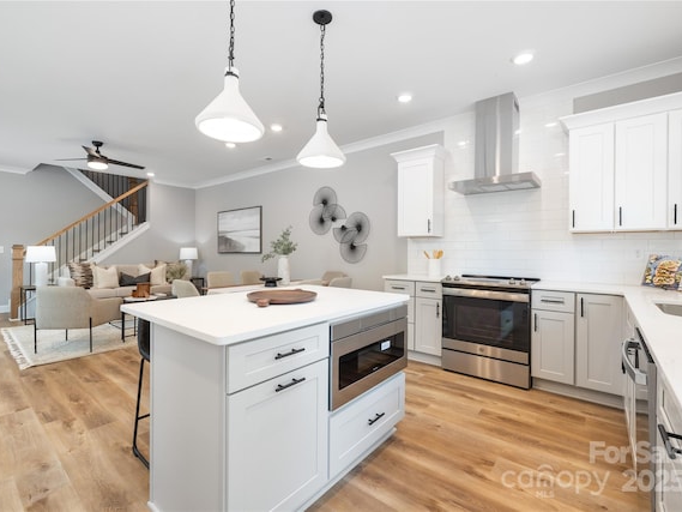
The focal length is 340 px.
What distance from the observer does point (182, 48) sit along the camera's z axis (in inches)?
104

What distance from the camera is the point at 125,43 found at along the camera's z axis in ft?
8.43

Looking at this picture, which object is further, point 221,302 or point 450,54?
point 450,54

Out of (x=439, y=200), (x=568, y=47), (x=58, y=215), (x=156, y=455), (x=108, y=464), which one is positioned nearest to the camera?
(x=156, y=455)

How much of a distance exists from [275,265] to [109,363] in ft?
10.4

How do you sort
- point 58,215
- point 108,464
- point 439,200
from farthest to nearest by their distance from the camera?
point 58,215 > point 439,200 > point 108,464

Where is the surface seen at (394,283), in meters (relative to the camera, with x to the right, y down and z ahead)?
(0.62, 0.32, 3.98)

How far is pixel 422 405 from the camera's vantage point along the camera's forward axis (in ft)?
9.18

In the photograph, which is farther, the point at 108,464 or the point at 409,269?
the point at 409,269

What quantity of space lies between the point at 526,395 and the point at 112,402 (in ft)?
11.5

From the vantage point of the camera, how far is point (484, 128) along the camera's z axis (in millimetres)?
3635

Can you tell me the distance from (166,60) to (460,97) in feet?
9.14

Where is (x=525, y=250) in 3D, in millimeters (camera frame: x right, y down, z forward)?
(1899, -62, 3600)

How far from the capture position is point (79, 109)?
12.2 feet

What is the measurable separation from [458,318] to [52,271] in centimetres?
802

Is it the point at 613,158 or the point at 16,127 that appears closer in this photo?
the point at 613,158

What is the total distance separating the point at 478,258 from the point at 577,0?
7.73 feet

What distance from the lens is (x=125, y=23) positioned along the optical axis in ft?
7.69

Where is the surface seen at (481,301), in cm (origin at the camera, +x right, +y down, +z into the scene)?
(133, 43, 332)

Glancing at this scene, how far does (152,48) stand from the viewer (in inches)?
104

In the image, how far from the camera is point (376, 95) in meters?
3.48

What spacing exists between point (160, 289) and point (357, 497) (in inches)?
229

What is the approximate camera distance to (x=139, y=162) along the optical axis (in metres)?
6.02
